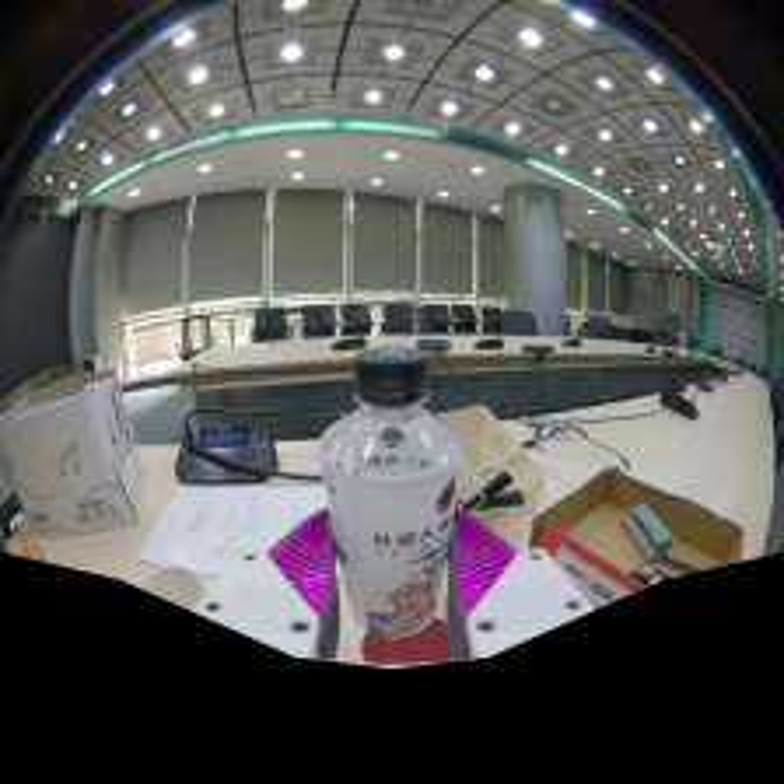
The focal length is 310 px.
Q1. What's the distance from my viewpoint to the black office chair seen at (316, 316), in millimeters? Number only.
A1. 4590

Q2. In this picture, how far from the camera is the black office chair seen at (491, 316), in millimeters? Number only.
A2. 6139

